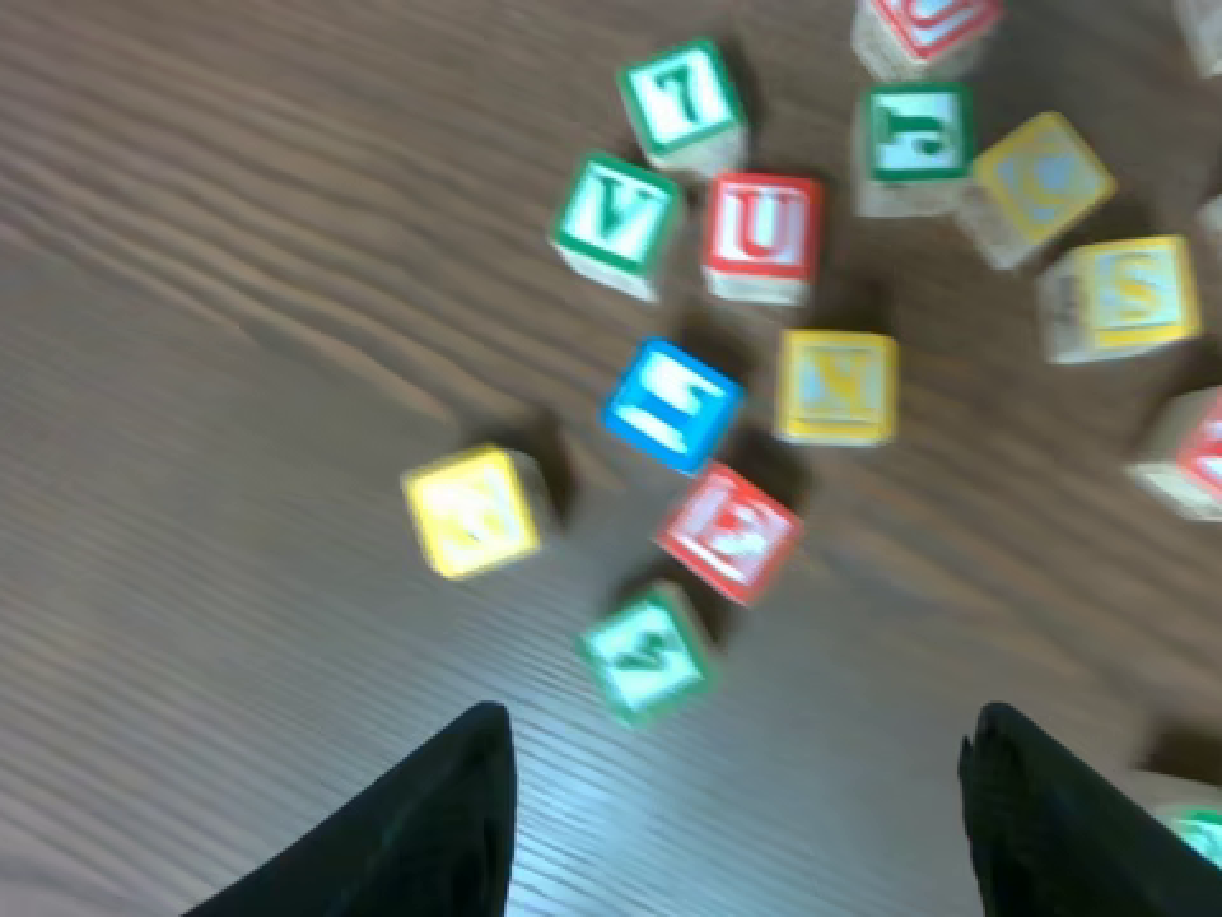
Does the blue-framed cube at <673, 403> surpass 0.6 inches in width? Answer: Yes.
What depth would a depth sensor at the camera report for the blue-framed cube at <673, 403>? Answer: 9.3 inches.
